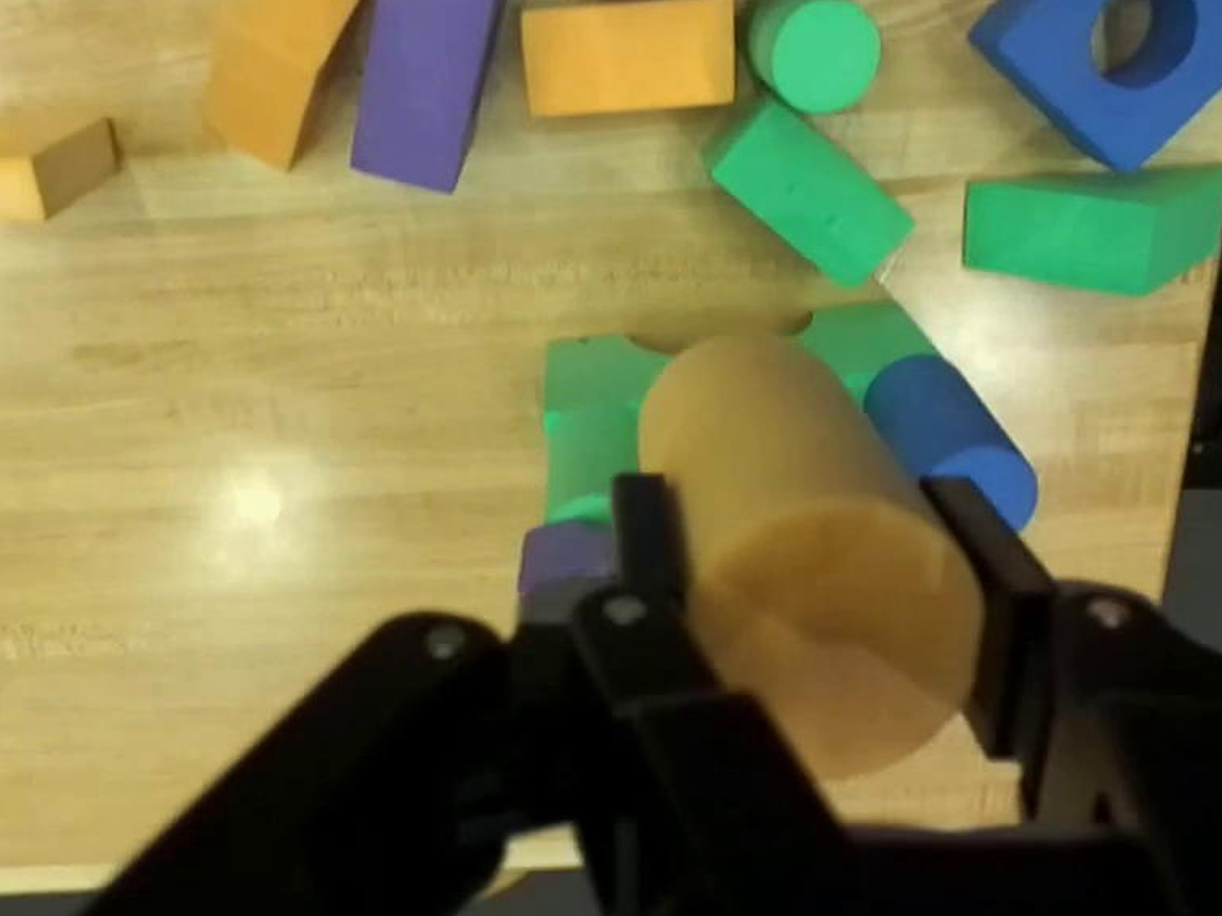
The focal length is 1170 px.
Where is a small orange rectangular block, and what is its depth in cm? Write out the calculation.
Position in the image: (619, 55)
Opposite edges: (524, 64), (733, 49)
Size in pixels = √((733 − 524)² + (64 − 49)²) = 210 px
Actual size ≈ 7.5 cm
Distance = focal length × actual size ÷ size in pixels = 1170 × 7.5 ÷ 210 = 41.8 cm
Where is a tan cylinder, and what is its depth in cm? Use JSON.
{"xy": [832, 591], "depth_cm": 13.1}
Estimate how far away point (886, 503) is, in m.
0.131
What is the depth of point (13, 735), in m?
0.586
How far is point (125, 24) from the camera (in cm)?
45.0
